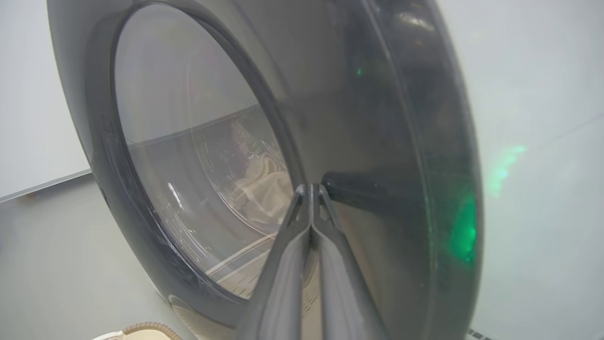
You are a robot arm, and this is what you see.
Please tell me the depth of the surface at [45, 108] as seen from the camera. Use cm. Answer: Roughly 68.8 centimeters.
